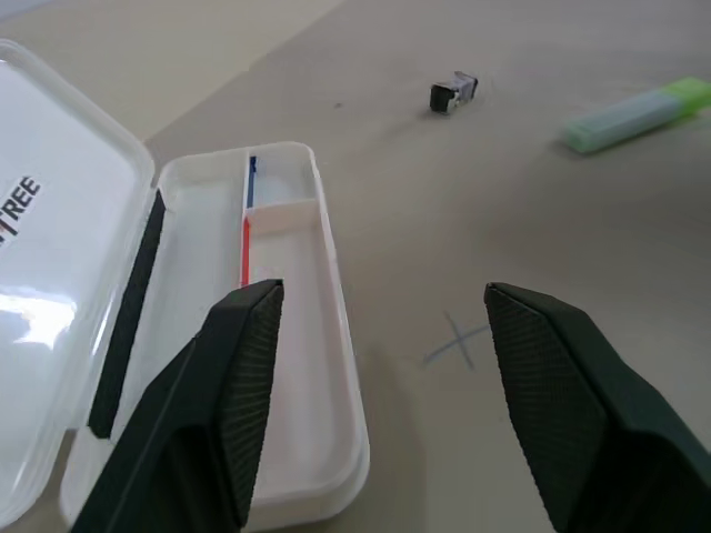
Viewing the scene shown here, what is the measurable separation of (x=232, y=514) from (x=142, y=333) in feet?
0.417

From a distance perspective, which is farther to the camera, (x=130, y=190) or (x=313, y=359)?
(x=130, y=190)

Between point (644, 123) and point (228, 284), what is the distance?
0.844ft

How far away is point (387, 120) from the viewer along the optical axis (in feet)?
0.982

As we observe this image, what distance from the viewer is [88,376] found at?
14.7cm

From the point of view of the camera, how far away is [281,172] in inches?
9.91

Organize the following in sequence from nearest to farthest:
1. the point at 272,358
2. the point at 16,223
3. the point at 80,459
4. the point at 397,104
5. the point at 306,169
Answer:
the point at 272,358, the point at 80,459, the point at 16,223, the point at 306,169, the point at 397,104

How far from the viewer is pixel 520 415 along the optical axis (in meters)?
0.087

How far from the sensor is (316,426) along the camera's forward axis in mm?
136

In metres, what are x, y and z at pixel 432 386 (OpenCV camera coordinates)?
(0.027, 0.042, 0.152)

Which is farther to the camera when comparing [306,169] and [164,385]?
[306,169]

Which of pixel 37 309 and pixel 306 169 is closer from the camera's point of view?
pixel 37 309

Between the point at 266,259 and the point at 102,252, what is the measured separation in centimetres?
7.0

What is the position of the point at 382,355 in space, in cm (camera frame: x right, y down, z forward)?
(1.0, 3.3, 16.4)

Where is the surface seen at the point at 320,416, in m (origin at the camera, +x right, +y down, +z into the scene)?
(-0.011, 0.047, 0.138)

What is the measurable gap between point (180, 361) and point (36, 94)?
0.203 meters

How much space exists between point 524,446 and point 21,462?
135 mm

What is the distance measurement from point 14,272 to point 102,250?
40 millimetres

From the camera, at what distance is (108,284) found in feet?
0.583

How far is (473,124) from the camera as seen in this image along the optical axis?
0.946 feet

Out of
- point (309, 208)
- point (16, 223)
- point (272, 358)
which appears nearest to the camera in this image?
point (272, 358)

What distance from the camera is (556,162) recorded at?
0.250 m

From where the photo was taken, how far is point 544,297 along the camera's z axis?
0.088 m
